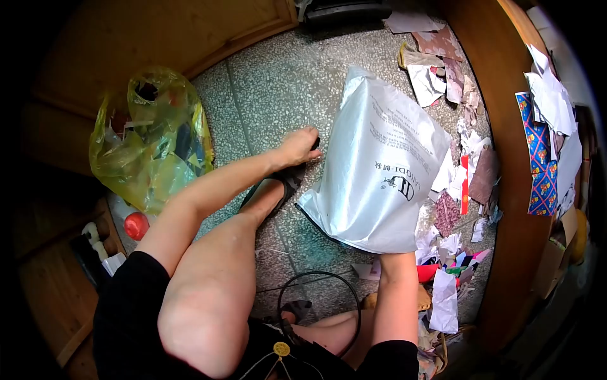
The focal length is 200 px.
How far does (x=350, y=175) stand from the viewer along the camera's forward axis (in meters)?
0.328

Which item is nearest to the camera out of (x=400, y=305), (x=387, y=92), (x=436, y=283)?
(x=400, y=305)

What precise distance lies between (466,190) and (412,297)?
1.615 feet

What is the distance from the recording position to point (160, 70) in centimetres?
32.1

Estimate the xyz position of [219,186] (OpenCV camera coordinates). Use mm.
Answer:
(-146, -18, 302)

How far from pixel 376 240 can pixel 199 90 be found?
59.6 cm

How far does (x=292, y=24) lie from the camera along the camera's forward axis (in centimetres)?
39.1

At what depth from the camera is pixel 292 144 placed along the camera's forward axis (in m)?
0.391

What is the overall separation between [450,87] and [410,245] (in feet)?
1.712

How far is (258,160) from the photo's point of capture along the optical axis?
13.93 inches

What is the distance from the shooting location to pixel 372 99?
15.37 inches

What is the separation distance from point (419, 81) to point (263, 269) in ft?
2.487

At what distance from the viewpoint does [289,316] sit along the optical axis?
22.16 inches

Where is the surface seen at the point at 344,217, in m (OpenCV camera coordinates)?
(0.059, 0.033, 0.307)

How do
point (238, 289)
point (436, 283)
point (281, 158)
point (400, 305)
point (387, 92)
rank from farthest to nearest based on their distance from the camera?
point (436, 283) > point (387, 92) > point (281, 158) > point (400, 305) > point (238, 289)

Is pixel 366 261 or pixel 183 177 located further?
pixel 366 261

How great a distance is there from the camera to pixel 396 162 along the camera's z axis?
0.354 meters

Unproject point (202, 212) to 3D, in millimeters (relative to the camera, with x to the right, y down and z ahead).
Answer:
(-168, 24, 282)

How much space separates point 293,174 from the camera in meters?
0.483

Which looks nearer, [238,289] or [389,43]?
[238,289]

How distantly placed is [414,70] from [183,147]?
695 mm

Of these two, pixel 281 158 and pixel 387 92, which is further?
pixel 387 92

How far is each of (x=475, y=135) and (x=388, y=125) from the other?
39.1 centimetres
